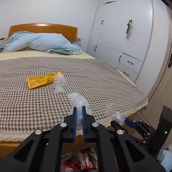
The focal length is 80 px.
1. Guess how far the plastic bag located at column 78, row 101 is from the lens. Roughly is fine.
~132 mm
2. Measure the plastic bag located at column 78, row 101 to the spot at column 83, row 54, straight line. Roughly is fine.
~1282 mm
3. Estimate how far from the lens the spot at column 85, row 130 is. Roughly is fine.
~70 mm
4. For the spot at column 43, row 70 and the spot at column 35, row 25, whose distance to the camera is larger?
the spot at column 35, row 25
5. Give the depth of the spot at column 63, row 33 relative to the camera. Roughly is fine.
~1634 mm
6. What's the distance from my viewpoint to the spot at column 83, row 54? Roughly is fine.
~1291 mm
